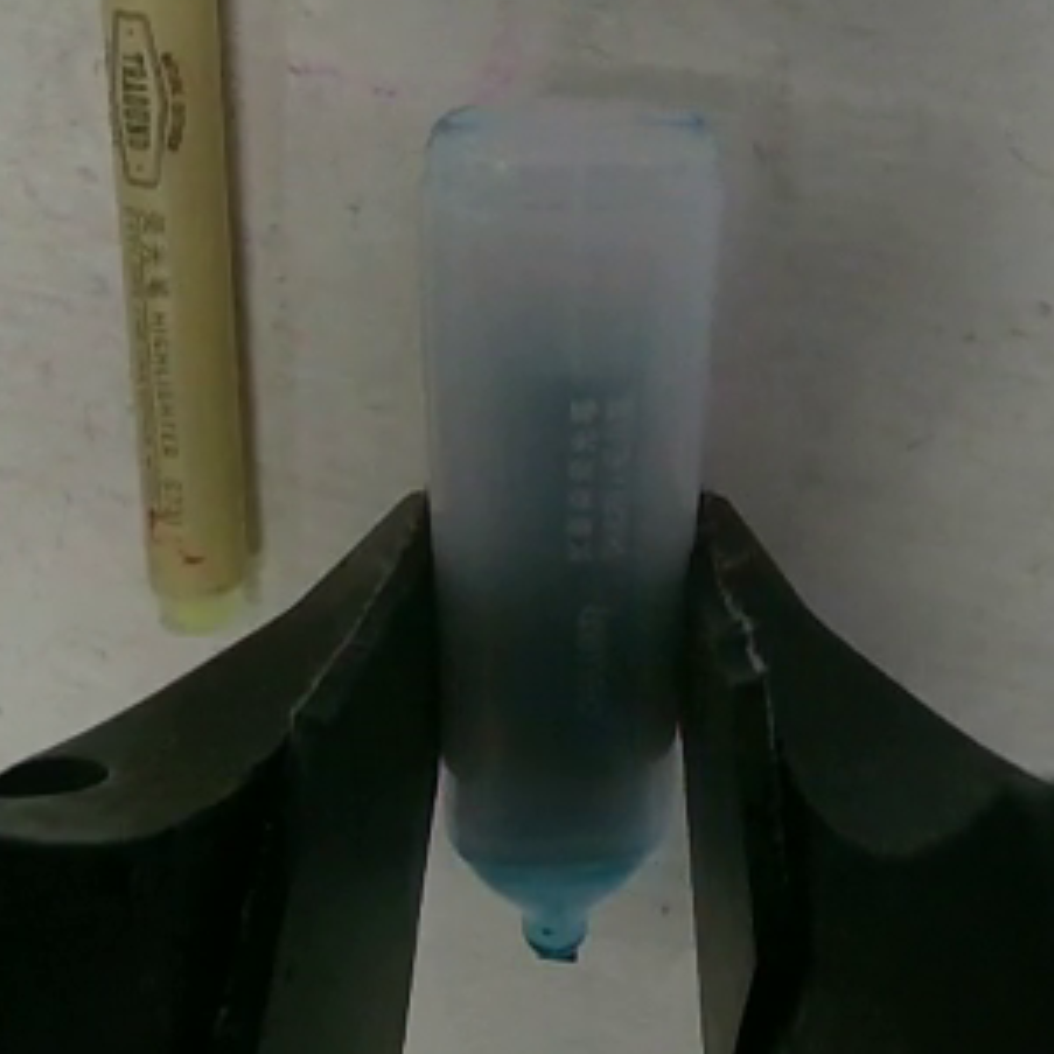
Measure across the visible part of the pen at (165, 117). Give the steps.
Physical size: about 1.1 cm
Opposite edges: (113, 121), (225, 113)
Apparent size = sqrt((225 - 113)^2 + (121 - 113)^2) = 112 px
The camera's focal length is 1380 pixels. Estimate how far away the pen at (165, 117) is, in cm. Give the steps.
Depth = focal length * physical size / apparent size = 1380 * 1.1 / 112 = 13.6 cm
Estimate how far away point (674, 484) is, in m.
0.12
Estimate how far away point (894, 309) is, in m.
0.14
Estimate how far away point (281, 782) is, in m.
0.08
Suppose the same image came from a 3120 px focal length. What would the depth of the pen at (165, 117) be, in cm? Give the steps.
Depth = focal length * physical size / apparent size = 3120 * 1.1 / 112 = 30.6 cm
